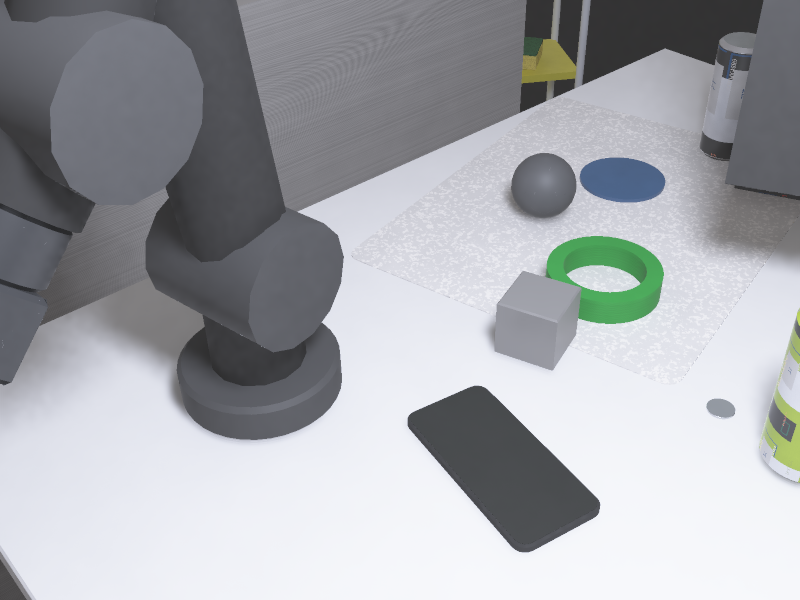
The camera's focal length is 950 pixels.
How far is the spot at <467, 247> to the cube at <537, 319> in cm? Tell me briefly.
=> I'd say 19.3cm.
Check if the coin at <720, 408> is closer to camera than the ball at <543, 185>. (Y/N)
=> Y
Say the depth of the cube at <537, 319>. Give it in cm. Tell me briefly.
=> It's roughly 78.1cm from the lens.
